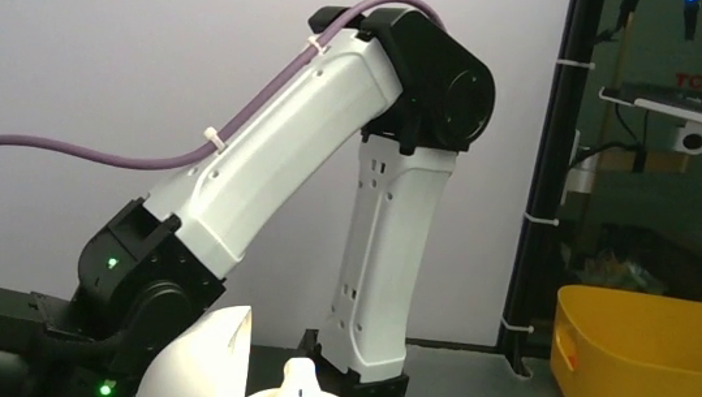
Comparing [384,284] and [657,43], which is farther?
[657,43]

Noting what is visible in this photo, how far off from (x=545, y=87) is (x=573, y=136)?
0.072 m

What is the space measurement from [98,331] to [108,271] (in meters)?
0.033

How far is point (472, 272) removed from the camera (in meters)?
0.827

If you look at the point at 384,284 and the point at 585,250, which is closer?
the point at 384,284

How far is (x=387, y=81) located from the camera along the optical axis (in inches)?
14.67

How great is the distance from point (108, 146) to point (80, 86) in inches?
3.39

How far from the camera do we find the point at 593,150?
768mm

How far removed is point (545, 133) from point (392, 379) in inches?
17.52

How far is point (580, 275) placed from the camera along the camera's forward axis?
3.078 meters

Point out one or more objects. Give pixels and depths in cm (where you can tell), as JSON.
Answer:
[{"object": "yellow bin", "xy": [696, 380], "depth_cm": 61.7}, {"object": "white earbud", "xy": [300, 384]}]

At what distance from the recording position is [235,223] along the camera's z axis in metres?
0.336

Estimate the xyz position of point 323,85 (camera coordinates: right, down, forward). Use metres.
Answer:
(-0.018, -0.071, 0.353)

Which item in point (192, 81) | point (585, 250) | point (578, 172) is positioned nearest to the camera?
point (192, 81)

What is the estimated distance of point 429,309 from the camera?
83.6cm

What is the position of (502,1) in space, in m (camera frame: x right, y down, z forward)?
(0.187, -0.247, 0.730)

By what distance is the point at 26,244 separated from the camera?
2.481 ft

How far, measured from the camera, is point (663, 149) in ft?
2.710
